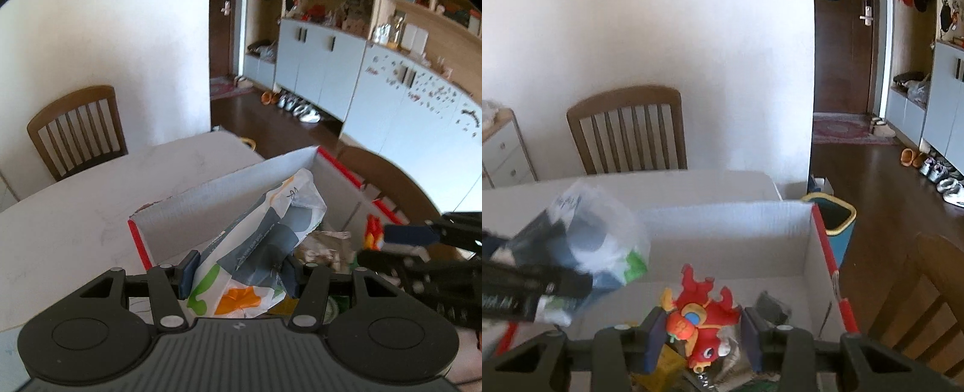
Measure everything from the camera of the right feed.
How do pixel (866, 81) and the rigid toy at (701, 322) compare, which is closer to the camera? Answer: The rigid toy at (701, 322)
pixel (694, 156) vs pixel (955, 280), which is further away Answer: Pixel (694, 156)
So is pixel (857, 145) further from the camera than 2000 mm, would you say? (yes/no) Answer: Yes
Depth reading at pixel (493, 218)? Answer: 523 mm
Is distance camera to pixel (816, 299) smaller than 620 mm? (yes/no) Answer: Yes
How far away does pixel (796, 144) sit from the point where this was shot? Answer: 1315 mm
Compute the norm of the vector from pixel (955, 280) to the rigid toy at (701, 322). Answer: 398 mm
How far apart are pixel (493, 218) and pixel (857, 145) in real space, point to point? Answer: 2473 mm
